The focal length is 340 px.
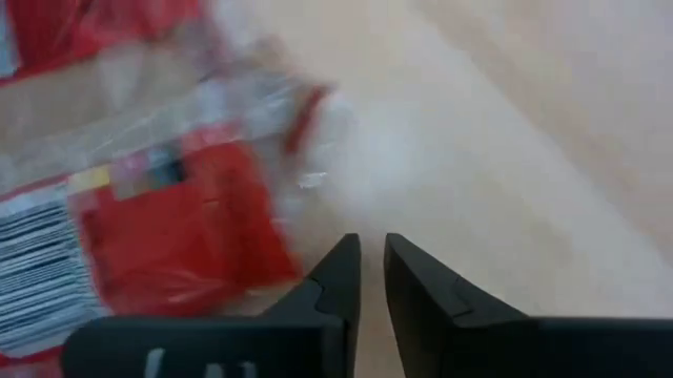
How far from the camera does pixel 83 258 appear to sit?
0.110 meters

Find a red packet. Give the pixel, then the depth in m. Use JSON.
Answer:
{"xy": [180, 210], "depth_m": 0.111}

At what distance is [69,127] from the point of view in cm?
12.0

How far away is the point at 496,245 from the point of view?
111 millimetres

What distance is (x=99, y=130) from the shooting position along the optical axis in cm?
11.9

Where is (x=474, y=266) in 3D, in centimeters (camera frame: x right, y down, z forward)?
(4.5, 2.5, 11.1)

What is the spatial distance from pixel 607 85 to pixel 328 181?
0.102m

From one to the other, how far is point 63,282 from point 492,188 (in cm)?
14.4

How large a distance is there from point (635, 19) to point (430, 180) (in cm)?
9.4

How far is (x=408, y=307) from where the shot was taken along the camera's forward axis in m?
0.080

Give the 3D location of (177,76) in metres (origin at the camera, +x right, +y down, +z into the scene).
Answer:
(-0.059, -0.042, 0.124)

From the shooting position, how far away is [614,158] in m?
0.113

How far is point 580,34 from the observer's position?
121 mm

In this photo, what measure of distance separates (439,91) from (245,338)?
0.111 metres

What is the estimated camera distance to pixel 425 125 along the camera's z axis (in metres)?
0.121
